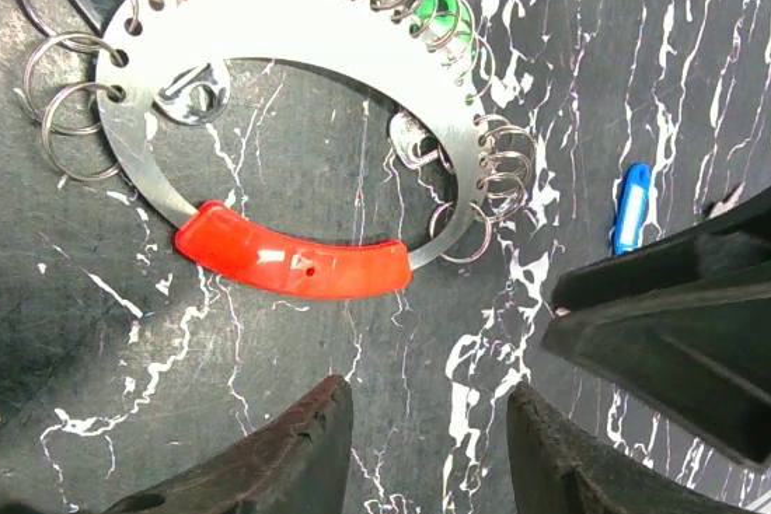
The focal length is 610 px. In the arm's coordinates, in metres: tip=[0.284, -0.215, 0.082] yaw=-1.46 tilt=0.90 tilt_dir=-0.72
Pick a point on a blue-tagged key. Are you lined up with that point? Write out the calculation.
Blue-tagged key: at (634, 191)
Where the gripper would land if lowered straight down: (287, 324)
Error right in the picture ≈ 0.195 m
Error up in the picture ≈ 0.028 m
Picture right, in the arm's axes = (cos(yaw), sin(yaw)) = (cos(-1.46), sin(-1.46)) = (0.111, -0.994)
Picture up, in the arm's axes = (-sin(yaw), cos(yaw)) = (0.994, 0.111)
Move = error right × picture right + error up × picture up = 0.195 × (0.111, -0.994) + 0.028 × (0.994, 0.111) = (0.049, -0.191) m
Target = tip + move = (0.284, -0.215) + (0.049, -0.191) = (0.333, -0.406) m
Length of the move = √(0.049² + (-0.191)²) = 0.197 m
Lined up (within 0.02 m)? 0.197 ≥ 0.02, so no
